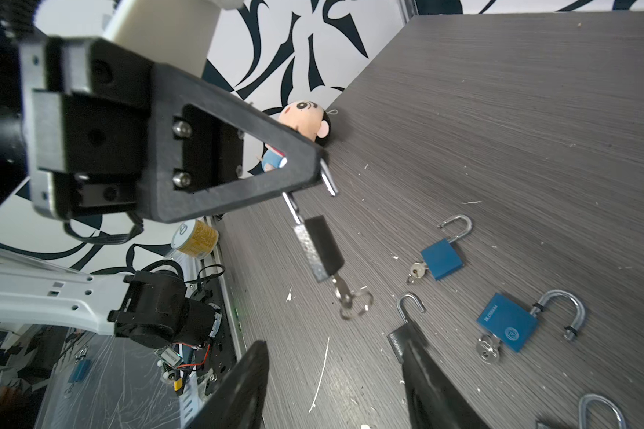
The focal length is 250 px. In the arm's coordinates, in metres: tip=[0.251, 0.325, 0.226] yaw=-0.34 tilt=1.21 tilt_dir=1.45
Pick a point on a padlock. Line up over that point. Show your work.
Padlock: pixel (407, 333)
Spot straight below the gripper: (443, 395)
Offset right in the image ≈ -0.022 m
Offset up in the image ≈ 0.053 m
Image right, in the arm's axes = (cos(yaw), sin(yaw)) = (cos(-0.34), sin(-0.34)) = (0.943, -0.333)
Image up, in the arm's axes = (-sin(yaw), cos(yaw)) = (0.333, 0.943)
Move = offset right · image right + offset up · image up = -0.022 · (0.943, -0.333) + 0.053 · (0.333, 0.943) = (-0.003, 0.057) m
New position = tip + move = (0.251, 0.325) + (-0.003, 0.057) = (0.248, 0.382) m
Length of the move = √((-0.003)² + 0.057²) = 0.057 m
Lined up to begin with (within 0.02 m)? 0.057 ≥ 0.02, so no
